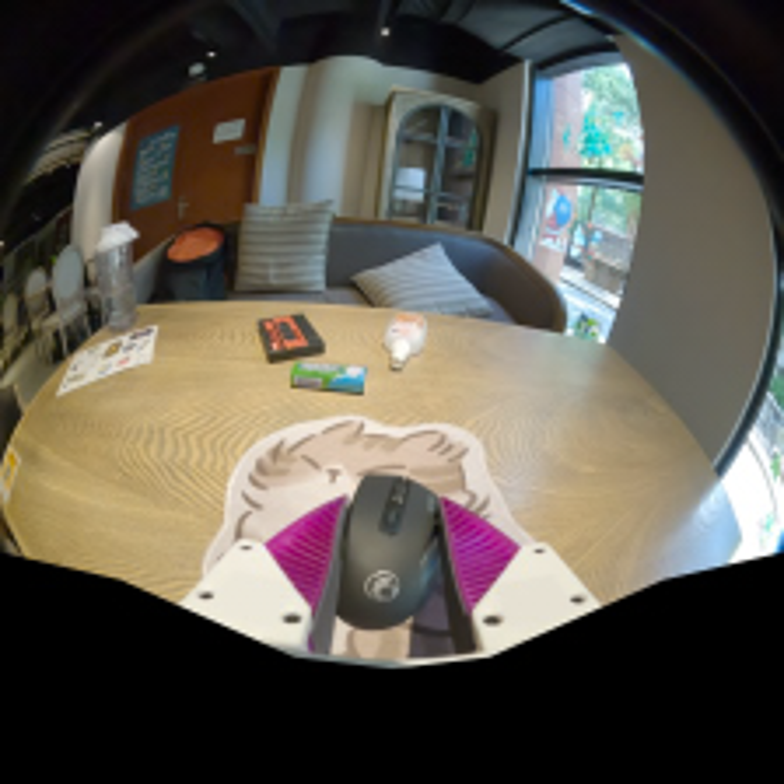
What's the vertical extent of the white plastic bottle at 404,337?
I'd say 1.0 inches.
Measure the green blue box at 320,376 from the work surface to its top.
It stands 0.9 inches high.
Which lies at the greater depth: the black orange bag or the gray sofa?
It's the gray sofa.
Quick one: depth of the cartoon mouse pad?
About 9.7 inches from the camera.
